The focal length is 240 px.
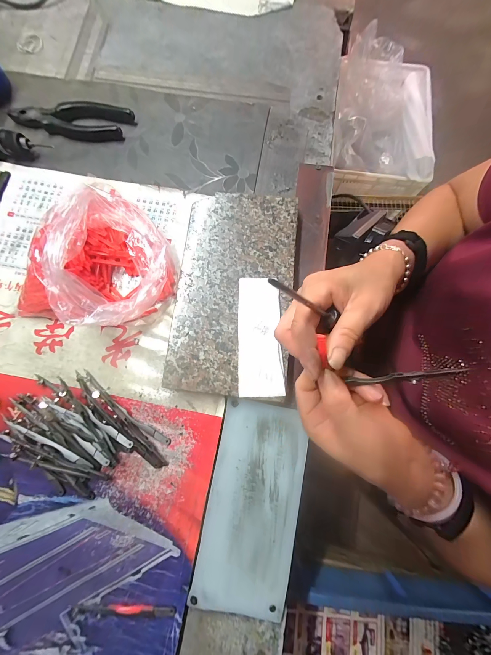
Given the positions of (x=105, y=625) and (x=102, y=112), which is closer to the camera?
(x=105, y=625)

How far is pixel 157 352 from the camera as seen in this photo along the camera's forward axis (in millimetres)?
284

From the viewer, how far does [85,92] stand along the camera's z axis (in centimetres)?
35.3

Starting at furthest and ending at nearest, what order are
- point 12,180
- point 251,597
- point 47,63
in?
point 47,63, point 12,180, point 251,597

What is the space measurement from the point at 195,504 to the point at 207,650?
5.12 inches

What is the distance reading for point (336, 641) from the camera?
1.230ft

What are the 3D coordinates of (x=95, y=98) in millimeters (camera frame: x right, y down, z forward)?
(-219, -335, 346)

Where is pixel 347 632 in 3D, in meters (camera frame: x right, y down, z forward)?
(0.162, 0.486, 0.377)

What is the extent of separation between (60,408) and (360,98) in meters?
1.20

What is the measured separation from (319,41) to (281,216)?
0.33 m

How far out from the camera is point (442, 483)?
0.21 meters

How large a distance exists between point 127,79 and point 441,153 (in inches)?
62.46

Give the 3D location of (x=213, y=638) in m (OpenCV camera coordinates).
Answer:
(-0.032, 0.306, 0.233)

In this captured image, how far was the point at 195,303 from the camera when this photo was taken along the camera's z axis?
270 mm

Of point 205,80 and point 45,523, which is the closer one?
point 45,523

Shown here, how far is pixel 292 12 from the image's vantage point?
14.91 inches

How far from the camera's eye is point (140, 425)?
0.27 metres

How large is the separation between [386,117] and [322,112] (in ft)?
2.85

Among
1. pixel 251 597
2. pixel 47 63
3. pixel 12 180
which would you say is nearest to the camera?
pixel 251 597

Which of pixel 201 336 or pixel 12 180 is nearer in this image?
pixel 201 336

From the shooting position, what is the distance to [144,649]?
9.08 inches

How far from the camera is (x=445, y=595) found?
35.5 cm

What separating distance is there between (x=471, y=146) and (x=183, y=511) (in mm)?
1987
